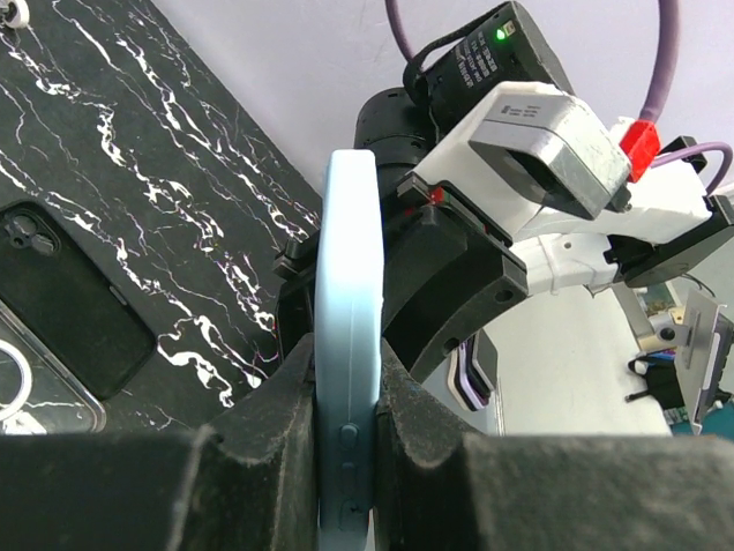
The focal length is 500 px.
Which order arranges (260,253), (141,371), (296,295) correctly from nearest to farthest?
(296,295)
(141,371)
(260,253)

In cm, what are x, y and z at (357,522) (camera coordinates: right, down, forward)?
(-0.2, 5.1, 10.2)

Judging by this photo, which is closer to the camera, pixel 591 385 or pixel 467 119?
pixel 467 119

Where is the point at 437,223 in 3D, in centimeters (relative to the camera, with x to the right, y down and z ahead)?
(2.7, -2.0, 19.1)

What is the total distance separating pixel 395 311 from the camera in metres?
0.211

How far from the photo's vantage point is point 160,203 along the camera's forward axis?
0.483 m

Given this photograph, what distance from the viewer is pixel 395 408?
0.087 m

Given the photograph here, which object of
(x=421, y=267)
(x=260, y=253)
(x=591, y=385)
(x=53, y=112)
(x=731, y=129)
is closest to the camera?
(x=421, y=267)

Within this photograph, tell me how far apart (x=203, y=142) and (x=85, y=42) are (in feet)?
0.490

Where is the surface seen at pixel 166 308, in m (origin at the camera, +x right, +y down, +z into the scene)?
(-0.178, 0.030, 0.438)

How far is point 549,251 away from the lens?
500 mm

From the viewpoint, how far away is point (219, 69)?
0.664 metres

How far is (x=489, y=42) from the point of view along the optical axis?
23.5 centimetres

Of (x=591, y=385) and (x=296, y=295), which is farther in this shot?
(x=591, y=385)

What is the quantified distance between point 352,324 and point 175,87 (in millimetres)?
578

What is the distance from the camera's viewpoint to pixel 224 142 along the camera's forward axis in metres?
0.609

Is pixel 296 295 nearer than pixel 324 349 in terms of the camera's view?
No

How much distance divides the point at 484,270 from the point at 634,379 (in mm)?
2642

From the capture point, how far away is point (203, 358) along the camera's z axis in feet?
1.483

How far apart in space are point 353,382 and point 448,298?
134 mm

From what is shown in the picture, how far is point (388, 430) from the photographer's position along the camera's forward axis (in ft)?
0.264

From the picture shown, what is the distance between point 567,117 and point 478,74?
86mm

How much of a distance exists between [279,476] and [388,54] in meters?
0.669
